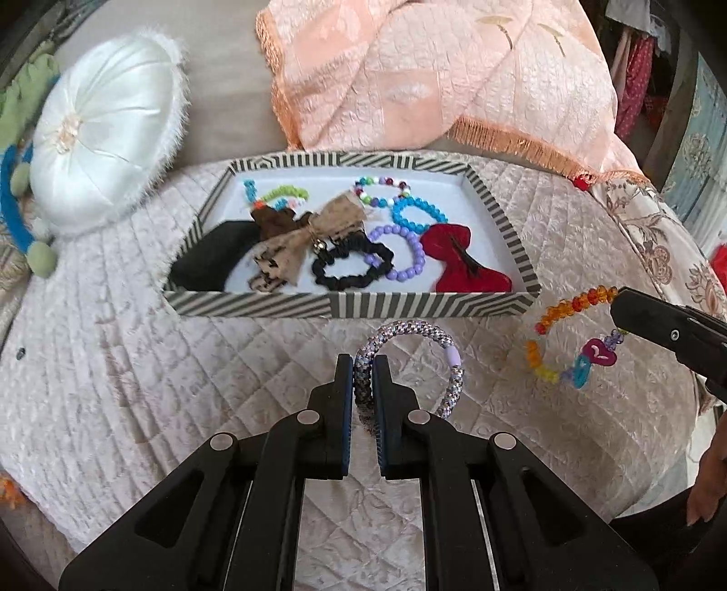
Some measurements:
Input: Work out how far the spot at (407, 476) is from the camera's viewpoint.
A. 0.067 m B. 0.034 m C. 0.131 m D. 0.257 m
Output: A
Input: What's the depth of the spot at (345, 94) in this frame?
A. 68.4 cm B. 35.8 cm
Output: B
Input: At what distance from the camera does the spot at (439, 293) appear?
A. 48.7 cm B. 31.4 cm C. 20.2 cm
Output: C
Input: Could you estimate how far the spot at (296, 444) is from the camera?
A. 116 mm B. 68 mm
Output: B
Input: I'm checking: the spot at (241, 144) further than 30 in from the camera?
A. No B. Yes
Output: A
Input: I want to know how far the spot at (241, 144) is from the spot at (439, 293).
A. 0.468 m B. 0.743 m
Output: A
